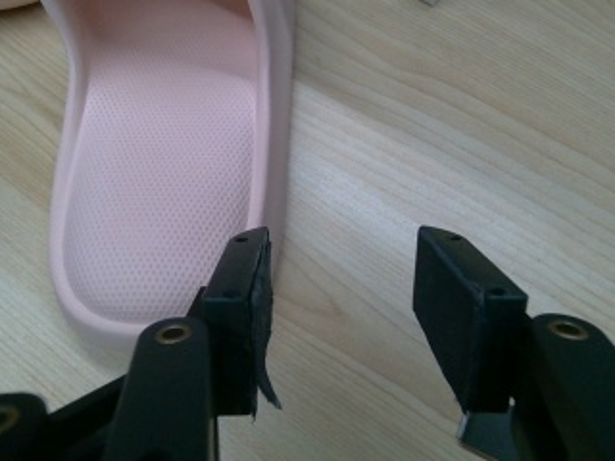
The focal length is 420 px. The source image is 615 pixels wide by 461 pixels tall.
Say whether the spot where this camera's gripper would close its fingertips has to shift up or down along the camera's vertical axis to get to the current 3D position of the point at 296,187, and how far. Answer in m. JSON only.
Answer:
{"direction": "up", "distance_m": 0.026}

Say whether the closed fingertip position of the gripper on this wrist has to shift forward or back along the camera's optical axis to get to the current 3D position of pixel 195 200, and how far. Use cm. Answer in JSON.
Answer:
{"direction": "forward", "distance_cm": 4.3}

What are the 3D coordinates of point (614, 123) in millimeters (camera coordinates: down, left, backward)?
(-54, -154, -208)

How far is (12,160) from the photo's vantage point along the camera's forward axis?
19.2 centimetres

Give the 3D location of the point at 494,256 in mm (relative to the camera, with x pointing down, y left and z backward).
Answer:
(11, -82, -183)

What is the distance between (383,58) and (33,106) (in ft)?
0.576

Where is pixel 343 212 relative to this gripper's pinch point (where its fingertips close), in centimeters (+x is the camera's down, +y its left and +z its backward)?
(-1.5, -0.7, -7.5)

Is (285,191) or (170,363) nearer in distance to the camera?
(170,363)

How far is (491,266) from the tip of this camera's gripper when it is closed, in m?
0.041

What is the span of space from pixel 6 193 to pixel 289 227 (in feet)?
0.419

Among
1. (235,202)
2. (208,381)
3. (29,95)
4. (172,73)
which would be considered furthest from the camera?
(29,95)

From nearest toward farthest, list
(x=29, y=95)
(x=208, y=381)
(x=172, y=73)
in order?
1. (x=208, y=381)
2. (x=172, y=73)
3. (x=29, y=95)

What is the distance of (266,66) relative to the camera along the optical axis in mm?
169

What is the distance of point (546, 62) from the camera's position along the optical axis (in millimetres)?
220

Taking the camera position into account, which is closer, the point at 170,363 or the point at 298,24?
the point at 170,363

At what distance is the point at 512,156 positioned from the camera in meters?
0.200

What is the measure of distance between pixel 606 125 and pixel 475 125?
0.067 metres

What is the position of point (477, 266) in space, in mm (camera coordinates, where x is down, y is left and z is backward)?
(7, -33, -81)

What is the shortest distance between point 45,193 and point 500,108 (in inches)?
8.69

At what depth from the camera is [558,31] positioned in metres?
0.227

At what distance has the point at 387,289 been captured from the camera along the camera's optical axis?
177 millimetres

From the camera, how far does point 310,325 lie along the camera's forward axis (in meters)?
0.171

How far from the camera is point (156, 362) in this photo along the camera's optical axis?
0.204ft

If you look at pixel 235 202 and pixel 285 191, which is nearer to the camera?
pixel 235 202

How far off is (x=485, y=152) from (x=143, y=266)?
0.161 metres

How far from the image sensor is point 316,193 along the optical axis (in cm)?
19.1

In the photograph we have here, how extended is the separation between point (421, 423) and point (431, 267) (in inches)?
3.75
